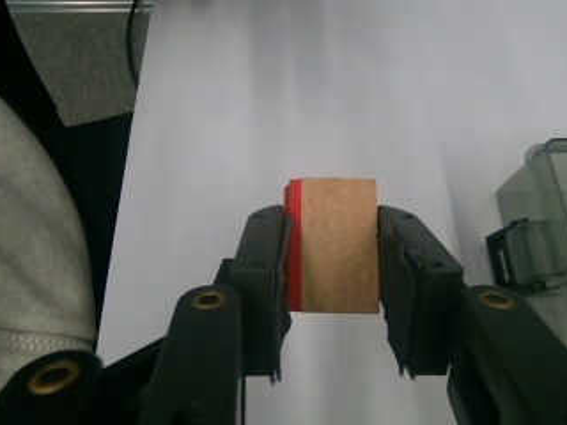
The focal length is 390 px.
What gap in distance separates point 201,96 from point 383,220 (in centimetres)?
14.2

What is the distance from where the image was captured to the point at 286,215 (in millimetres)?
90

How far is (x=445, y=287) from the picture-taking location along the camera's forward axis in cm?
6.9

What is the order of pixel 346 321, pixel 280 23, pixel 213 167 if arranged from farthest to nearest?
pixel 280 23
pixel 213 167
pixel 346 321

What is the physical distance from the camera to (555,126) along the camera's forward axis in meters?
0.186

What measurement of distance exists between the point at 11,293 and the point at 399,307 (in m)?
0.193

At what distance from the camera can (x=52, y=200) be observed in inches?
9.84

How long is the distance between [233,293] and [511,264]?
0.399 feet

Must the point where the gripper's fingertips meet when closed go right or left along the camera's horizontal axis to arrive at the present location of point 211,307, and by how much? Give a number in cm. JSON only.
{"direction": "left", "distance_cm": 2.5}

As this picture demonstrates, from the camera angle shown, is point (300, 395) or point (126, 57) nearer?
point (300, 395)

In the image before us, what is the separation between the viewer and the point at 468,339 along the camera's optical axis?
6.4cm

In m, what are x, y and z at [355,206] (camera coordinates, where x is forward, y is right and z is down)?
(0.087, 0.016, -0.001)

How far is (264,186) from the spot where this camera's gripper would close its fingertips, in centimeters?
7.4

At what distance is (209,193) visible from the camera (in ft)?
0.589

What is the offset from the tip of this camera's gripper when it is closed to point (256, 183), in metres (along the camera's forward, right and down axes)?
(0.068, -0.025, -0.022)

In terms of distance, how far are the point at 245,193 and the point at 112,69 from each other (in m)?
0.992

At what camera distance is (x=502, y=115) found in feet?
0.620

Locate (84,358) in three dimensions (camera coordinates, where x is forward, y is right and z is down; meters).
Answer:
(0.059, -0.030, 0.022)

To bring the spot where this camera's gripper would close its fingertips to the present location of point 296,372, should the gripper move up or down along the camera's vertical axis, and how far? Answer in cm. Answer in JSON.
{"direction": "down", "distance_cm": 5.4}

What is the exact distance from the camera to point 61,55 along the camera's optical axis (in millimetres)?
1012

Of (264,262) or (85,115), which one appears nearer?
(264,262)

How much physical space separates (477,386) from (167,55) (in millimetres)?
209

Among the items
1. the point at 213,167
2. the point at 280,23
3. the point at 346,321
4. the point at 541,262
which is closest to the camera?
the point at 541,262

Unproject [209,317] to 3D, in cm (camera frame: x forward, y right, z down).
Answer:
(6.3, -1.2, 1.7)

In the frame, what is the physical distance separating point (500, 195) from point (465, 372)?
0.423 feet

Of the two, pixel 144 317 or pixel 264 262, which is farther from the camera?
pixel 144 317

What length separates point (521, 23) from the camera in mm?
210
